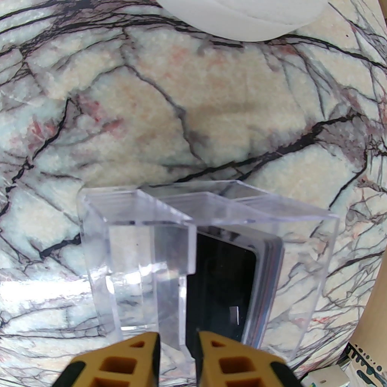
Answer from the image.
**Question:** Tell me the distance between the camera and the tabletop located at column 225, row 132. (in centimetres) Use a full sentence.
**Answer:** Measured from the camera, the tabletop located at column 225, row 132 is 14.2 cm away.

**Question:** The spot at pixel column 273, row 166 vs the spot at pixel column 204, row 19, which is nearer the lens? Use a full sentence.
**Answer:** Checking the spot at pixel column 273, row 166 against the spot at pixel column 204, row 19, the one with less depth is the spot at pixel column 204, row 19.

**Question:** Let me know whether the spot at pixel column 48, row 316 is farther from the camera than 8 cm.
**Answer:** yes

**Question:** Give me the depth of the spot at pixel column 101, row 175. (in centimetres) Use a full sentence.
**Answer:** The z-distance from the camera to the spot at pixel column 101, row 175 is 12.9 cm.

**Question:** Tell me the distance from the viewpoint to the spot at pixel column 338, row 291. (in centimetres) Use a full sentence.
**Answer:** The depth of the spot at pixel column 338, row 291 is 22.0 cm.

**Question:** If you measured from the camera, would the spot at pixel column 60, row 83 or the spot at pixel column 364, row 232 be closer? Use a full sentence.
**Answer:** Measured from the camera, the closer of the spot at pixel column 60, row 83 and the spot at pixel column 364, row 232 is the spot at pixel column 60, row 83.

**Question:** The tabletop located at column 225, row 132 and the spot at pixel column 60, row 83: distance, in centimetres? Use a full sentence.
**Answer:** The tabletop located at column 225, row 132 and the spot at pixel column 60, row 83 sit about 9.7 cm from each other.

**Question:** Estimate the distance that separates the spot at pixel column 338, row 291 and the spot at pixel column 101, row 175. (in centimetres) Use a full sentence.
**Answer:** Between the spot at pixel column 338, row 291 and the spot at pixel column 101, row 175, the distance is 25.0 cm.

